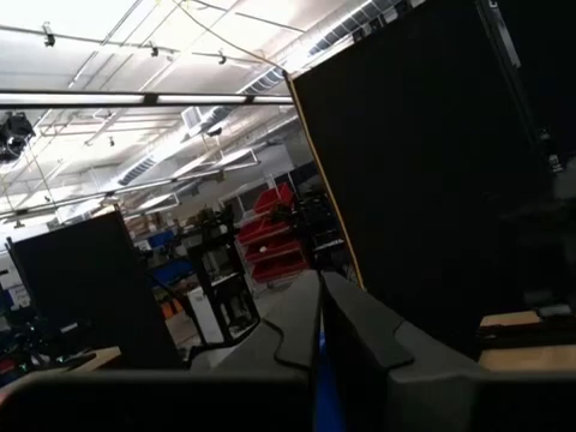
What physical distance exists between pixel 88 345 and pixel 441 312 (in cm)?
152.2

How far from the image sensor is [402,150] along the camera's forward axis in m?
1.129

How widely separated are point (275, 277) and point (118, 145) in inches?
62.94

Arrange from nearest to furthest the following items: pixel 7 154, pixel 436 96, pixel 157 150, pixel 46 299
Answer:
pixel 436 96 < pixel 46 299 < pixel 7 154 < pixel 157 150

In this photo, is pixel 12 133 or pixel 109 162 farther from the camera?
pixel 109 162

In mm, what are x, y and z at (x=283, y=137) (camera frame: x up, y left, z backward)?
(634, 33, -3147)

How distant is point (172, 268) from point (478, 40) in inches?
75.21

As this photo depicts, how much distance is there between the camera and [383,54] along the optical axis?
1.120 metres

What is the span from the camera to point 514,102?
99.0 centimetres

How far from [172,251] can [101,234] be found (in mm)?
490

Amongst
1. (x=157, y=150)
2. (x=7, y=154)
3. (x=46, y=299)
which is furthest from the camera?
(x=157, y=150)

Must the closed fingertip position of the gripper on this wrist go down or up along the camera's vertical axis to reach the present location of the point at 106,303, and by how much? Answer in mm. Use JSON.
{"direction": "down", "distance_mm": 395}

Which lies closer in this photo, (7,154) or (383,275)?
(383,275)

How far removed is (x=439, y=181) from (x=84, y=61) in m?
2.001

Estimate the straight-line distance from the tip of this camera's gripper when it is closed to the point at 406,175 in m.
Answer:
1.087

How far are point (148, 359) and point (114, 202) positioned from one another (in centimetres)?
160.6

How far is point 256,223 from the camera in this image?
2.439 m

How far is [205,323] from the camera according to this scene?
2.144 m

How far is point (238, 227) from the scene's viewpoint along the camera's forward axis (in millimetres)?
2443

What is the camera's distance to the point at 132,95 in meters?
1.978

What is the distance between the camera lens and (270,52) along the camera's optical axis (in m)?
2.646

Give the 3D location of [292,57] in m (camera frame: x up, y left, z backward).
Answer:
(1.095, -0.029, -2.680)

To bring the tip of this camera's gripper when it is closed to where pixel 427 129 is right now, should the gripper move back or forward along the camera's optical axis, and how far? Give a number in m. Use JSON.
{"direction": "forward", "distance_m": 0.978}

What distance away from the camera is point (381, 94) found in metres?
1.136

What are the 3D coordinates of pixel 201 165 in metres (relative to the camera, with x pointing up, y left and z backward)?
(0.417, 0.711, -3.191)

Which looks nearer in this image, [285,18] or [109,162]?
[285,18]

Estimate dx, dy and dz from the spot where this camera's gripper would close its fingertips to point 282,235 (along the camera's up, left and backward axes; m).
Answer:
(-0.098, 0.043, -2.212)
